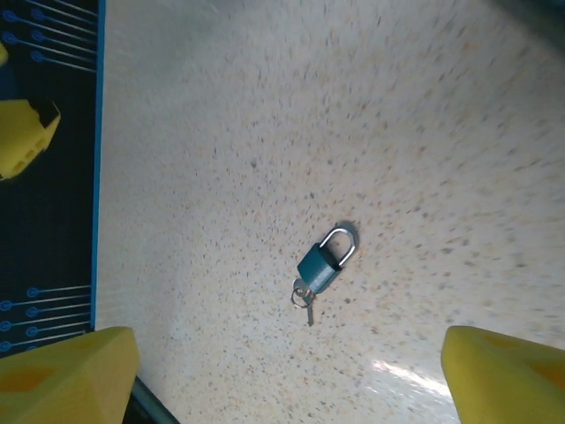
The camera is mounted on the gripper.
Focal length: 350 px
Out of pixel (x=447, y=262) and pixel (x=178, y=109), the one further from the camera is pixel (x=178, y=109).
The range from the camera to pixel (x=127, y=194) is 51.5 centimetres.
The distance between the camera and pixel (x=350, y=99) comes out to 21.8 centimetres.
When pixel (x=128, y=365) and pixel (x=266, y=43) are compared by distance to the camera, the closer is pixel (x=128, y=365).
Pixel (x=339, y=384) sits 22.1 centimetres from the camera.
The straight-line distance between pixel (x=350, y=99) and pixel (x=178, y=109) is 24.3 centimetres.
